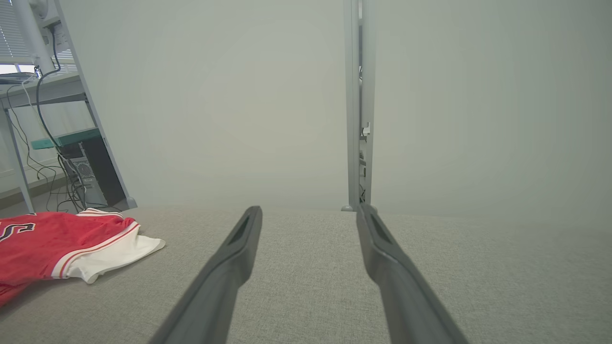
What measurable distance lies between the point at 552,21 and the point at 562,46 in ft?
0.186

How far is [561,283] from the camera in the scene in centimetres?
25.3

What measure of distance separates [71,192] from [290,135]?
170.8cm

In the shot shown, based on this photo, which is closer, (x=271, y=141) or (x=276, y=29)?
(x=276, y=29)

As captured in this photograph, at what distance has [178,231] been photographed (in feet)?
1.435

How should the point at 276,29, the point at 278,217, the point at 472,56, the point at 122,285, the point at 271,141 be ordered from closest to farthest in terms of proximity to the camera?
the point at 122,285 → the point at 278,217 → the point at 472,56 → the point at 276,29 → the point at 271,141

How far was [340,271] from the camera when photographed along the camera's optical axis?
30.1 cm

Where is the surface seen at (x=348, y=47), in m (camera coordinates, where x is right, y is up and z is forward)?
(0.108, 0.366, 0.594)

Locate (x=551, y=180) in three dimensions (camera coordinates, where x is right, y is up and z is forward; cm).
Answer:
(62.4, 2.7, 57.5)

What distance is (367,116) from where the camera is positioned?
650mm

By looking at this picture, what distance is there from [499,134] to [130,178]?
1284 mm

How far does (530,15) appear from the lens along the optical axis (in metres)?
0.470

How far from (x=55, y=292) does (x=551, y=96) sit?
99.8 cm

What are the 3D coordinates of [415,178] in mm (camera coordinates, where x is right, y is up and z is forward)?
(314, 36, 674)

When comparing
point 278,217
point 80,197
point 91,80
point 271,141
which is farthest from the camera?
point 80,197

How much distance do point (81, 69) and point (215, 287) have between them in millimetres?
1191

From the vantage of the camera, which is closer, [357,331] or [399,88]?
[357,331]

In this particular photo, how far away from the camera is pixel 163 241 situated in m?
0.394

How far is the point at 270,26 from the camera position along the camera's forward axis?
2.027 ft

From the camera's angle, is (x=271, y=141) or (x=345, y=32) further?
(x=271, y=141)

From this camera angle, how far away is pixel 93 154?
4.927 feet

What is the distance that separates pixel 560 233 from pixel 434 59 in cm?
44.1

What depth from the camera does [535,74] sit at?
507 mm
